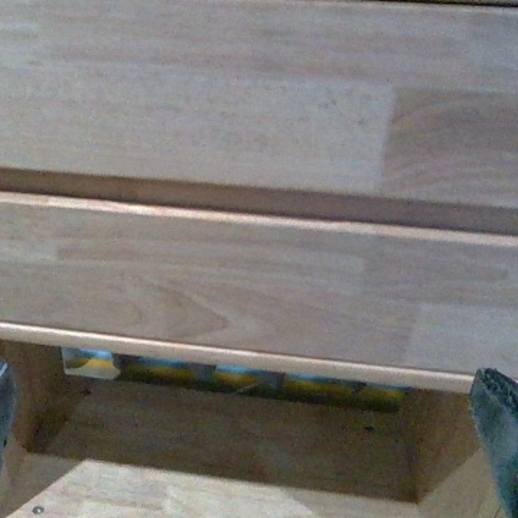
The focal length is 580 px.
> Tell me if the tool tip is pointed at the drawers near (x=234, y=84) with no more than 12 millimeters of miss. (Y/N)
N
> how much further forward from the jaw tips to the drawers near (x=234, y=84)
~31.9 centimeters
